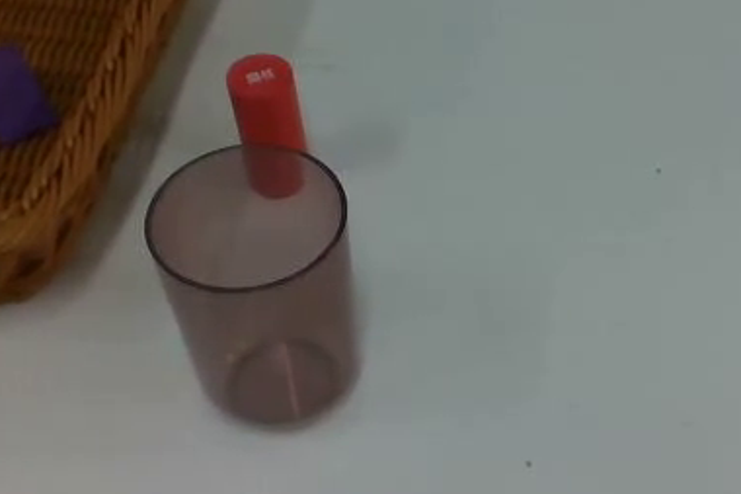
**Question:** If a crop mistakenly cut the translucent pinkish plastic cup out of the photo, which half was kept, right or left?
**Answer:** right

**Question:** Stitching this image onto the left end of a panorama, would the translucent pinkish plastic cup sit nearer the stitch line than the far edge?
**Answer:** no

